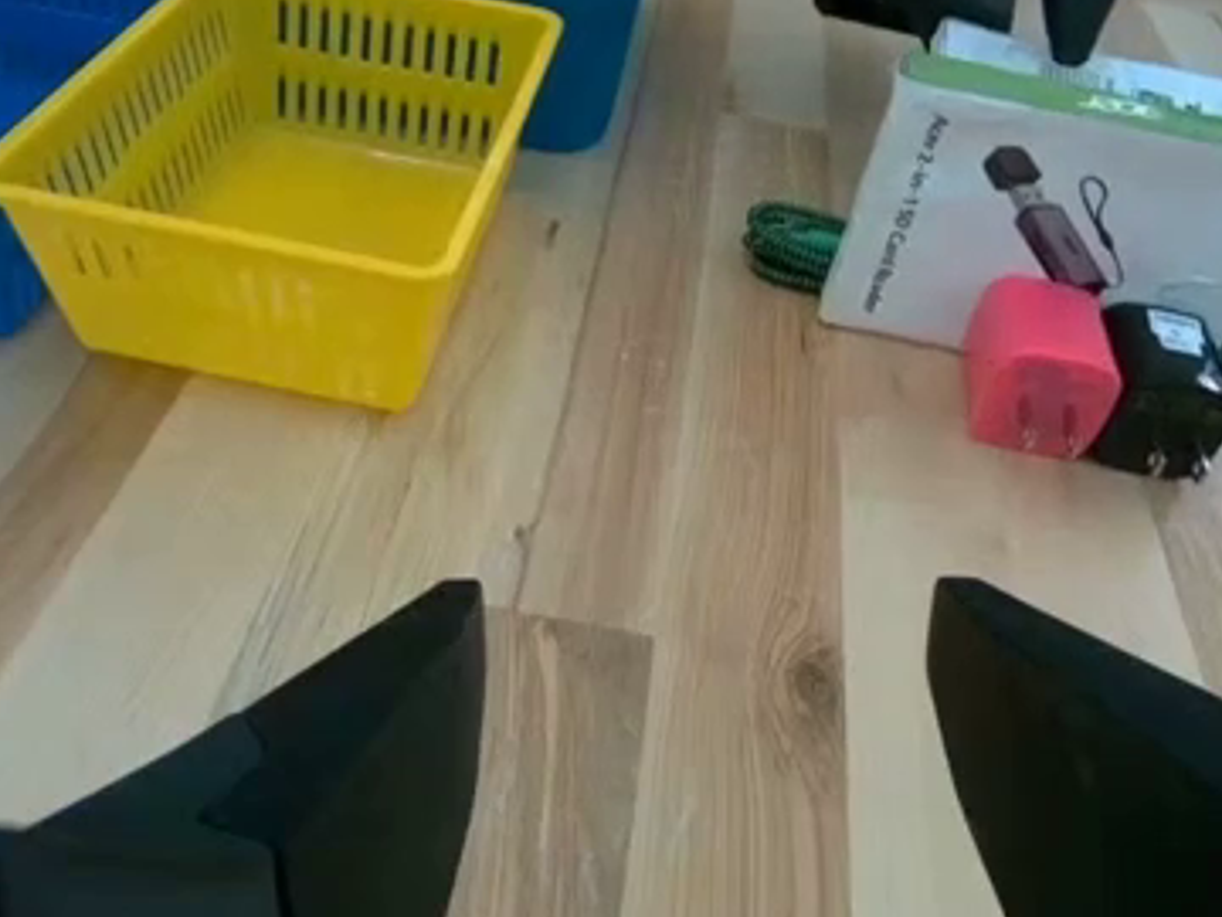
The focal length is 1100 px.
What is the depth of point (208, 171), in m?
0.35
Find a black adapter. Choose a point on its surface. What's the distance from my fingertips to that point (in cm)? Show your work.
Where the fingertips would meet: pixel (720, 630), depth ~ 11.0 cm
Black adapter: pixel (1179, 409), depth ~ 29.2 cm
Forward = object depth - fingertip depth = 29.2 - 11.0 = 18.2 cm
Right of the fingertips ~ 14.0 cm
Down from the fingertips ~ -2.7 cm
Straight-line distance = sqrt(forward**2 + right**2 + down**2) = sqrt(18.2**2 + 14.0**2 + (-2.7)**2) = 23.1 cm
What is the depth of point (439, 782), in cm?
8.8
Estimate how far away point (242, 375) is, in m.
0.28
